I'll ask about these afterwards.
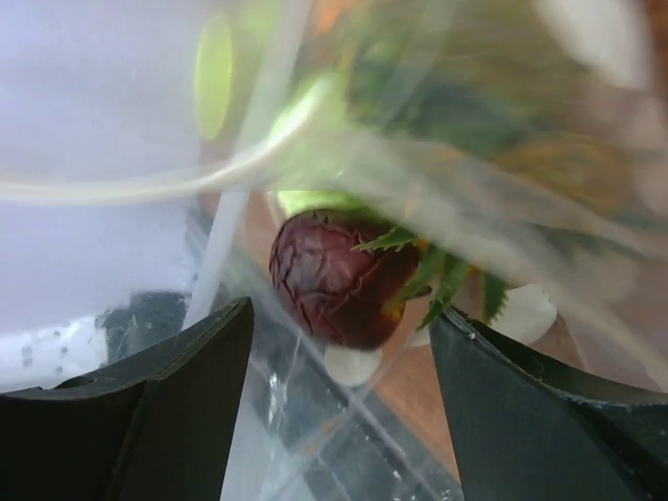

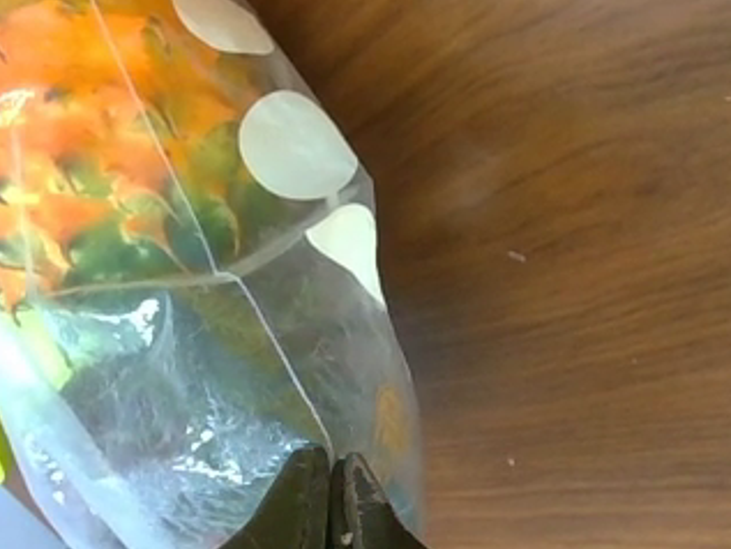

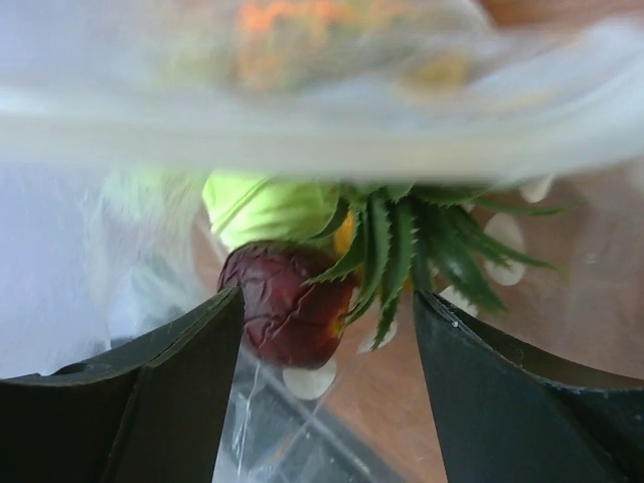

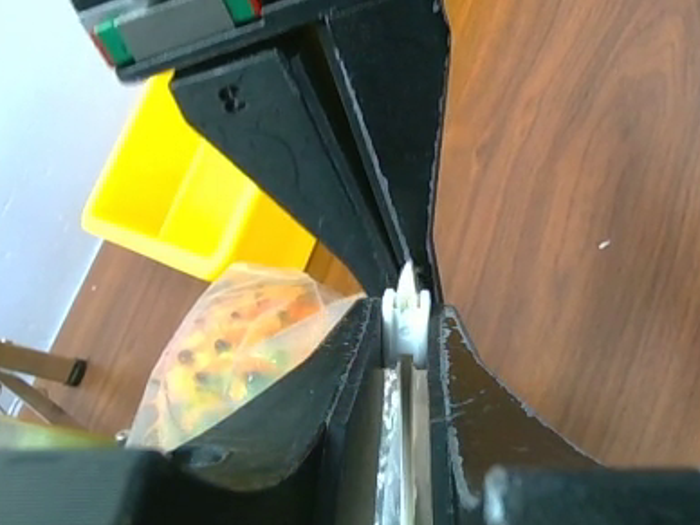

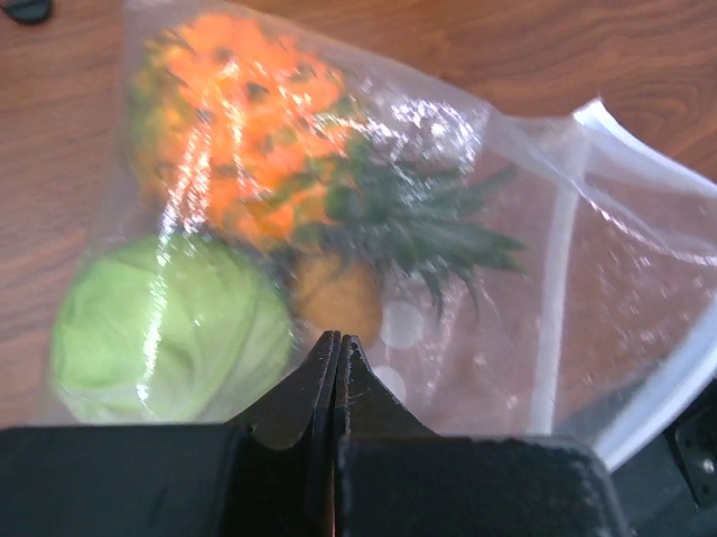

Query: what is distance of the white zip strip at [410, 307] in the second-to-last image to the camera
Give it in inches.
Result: Around 5.4 inches.
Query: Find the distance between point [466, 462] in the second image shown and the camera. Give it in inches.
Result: Roughly 15.1 inches.
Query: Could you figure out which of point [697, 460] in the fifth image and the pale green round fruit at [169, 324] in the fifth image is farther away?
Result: Point [697, 460] in the fifth image is further away.
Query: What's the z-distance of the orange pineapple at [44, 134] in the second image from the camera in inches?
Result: I'd estimate 8.5 inches.
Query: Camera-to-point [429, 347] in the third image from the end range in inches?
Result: It's 4.9 inches away.
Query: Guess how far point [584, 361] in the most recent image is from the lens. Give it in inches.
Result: Maybe 11.7 inches.
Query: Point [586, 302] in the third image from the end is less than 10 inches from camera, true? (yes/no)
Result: Yes.
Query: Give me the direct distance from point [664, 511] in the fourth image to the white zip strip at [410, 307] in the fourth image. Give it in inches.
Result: The distance is about 4.2 inches.
